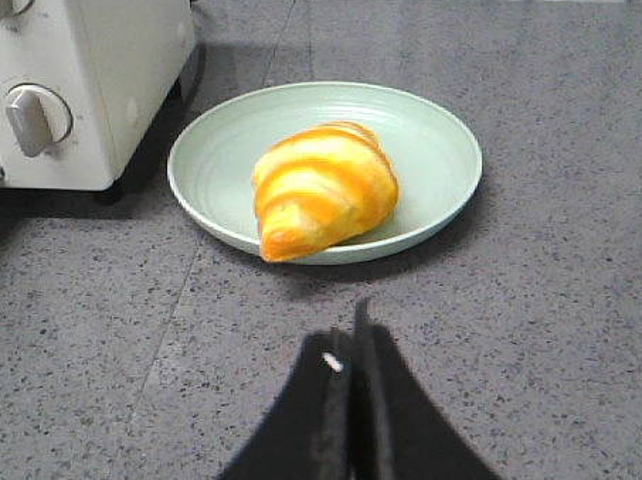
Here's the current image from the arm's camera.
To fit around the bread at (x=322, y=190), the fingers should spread 7.9 cm.
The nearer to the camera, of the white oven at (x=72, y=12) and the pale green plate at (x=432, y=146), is the white oven.
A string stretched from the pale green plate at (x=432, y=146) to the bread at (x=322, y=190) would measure 14.1 cm.
